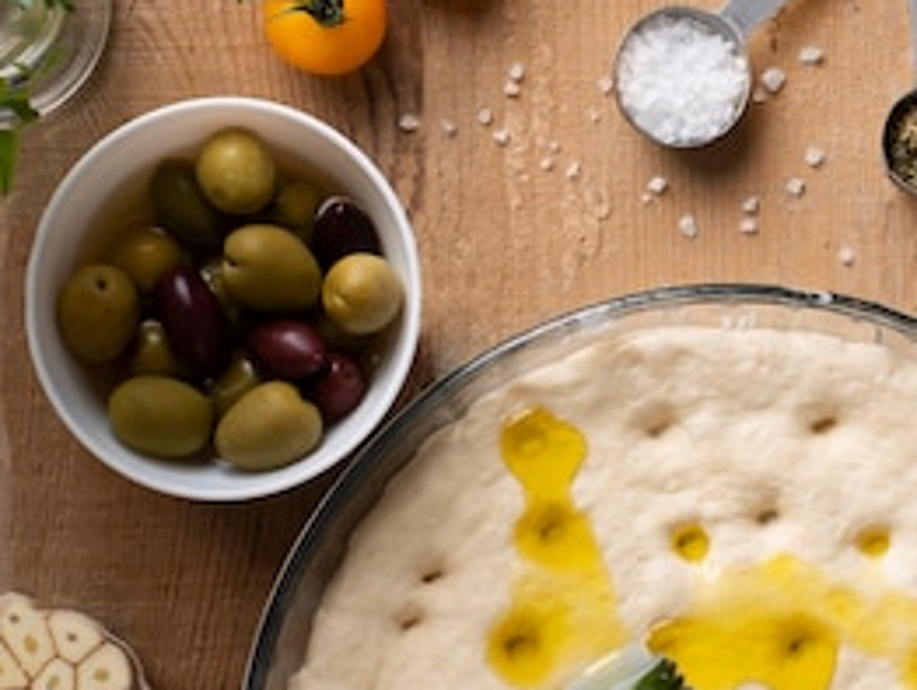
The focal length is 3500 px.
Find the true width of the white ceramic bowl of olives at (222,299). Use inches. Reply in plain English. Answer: The breadth of the white ceramic bowl of olives at (222,299) is about 4.1 inches.
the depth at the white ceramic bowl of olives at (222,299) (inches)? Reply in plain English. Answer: From the viewpoint of this photo, the white ceramic bowl of olives at (222,299) is 35.5 inches away.
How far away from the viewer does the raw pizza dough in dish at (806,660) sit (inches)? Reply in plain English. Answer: From the lens, the raw pizza dough in dish at (806,660) is about 35.5 inches away.
